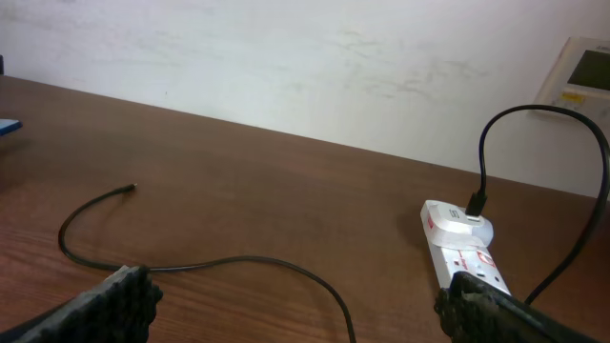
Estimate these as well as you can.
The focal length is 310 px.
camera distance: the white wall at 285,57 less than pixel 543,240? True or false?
False
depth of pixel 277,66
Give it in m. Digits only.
0.58
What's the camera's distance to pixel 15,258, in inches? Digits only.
11
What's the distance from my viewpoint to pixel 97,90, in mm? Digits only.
654
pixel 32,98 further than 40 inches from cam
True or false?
False
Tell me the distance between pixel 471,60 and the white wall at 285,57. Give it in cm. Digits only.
32
